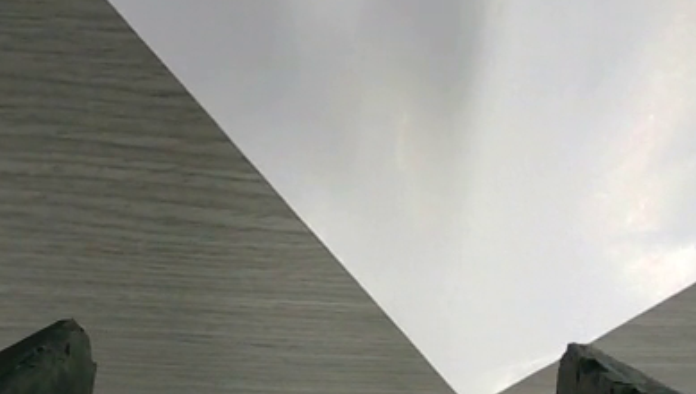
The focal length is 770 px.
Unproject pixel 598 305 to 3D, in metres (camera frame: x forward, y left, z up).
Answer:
(0.230, -0.075, -0.033)

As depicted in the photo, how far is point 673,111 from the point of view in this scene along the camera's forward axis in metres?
0.202

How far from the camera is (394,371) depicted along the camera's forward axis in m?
0.237

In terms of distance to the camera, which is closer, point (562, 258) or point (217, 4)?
point (217, 4)

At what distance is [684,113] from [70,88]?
155 millimetres

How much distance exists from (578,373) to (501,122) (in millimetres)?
84

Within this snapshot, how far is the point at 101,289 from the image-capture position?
215 mm

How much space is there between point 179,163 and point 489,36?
0.273ft

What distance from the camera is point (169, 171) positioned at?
200 millimetres

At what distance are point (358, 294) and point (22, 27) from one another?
0.365ft

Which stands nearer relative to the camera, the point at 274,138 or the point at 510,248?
the point at 274,138

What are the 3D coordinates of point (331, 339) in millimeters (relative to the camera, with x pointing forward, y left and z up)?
(229, 5, -43)

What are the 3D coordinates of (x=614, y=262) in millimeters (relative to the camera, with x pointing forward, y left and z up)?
(223, -77, -19)

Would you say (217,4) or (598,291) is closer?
(217,4)

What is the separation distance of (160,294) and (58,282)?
28 millimetres

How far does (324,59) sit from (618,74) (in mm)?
74

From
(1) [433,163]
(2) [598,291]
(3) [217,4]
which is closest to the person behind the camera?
(3) [217,4]

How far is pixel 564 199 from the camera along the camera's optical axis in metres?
0.212

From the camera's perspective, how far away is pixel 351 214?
0.210m

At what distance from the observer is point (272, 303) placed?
222 millimetres

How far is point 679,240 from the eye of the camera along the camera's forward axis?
0.726 feet

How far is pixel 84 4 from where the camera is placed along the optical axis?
18.0 cm

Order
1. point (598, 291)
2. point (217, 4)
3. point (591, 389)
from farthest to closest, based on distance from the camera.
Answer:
point (598, 291) > point (217, 4) > point (591, 389)
